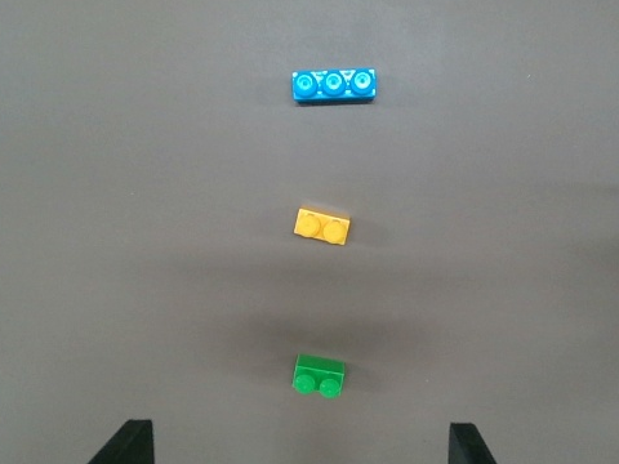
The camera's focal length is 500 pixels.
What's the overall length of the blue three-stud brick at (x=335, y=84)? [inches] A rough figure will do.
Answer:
4 inches.
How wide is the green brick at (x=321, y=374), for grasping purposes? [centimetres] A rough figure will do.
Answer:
4 centimetres.
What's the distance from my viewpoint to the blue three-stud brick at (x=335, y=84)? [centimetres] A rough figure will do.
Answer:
56 centimetres.
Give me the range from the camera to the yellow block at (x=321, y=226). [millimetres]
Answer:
599 millimetres.
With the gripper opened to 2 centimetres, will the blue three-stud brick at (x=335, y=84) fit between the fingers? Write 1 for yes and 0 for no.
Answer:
0
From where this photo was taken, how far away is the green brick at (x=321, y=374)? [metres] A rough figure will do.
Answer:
0.63 metres.
